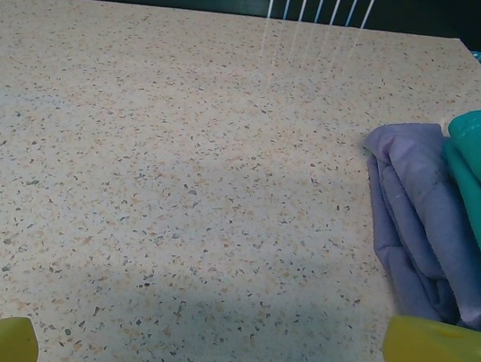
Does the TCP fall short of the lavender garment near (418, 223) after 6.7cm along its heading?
Yes.
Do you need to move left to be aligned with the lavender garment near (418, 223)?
No.
